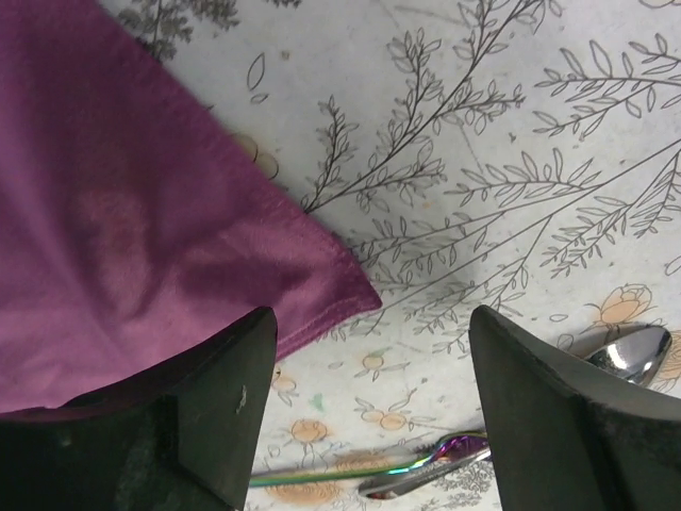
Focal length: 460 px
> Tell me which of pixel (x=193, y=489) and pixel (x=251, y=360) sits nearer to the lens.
pixel (x=193, y=489)
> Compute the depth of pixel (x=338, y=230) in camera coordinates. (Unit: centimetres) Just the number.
13.9
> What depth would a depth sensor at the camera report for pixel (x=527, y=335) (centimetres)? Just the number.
11.1
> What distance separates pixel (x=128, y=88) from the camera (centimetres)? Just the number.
11.7
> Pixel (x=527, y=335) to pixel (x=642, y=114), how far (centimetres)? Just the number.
6.3
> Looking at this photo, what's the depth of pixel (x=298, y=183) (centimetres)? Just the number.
13.0
